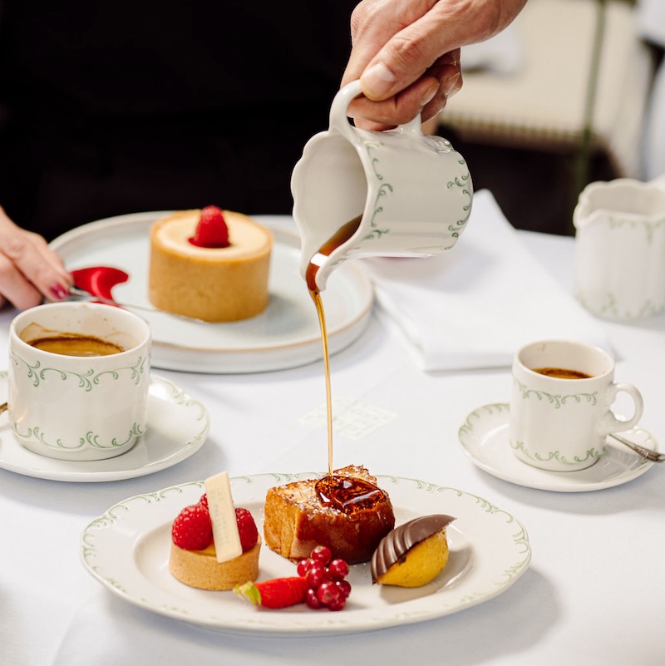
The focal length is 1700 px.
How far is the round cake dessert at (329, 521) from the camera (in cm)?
98.0
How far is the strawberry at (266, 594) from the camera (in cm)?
92.4
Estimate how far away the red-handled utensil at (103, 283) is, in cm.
132.6
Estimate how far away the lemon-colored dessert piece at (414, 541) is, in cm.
94.9
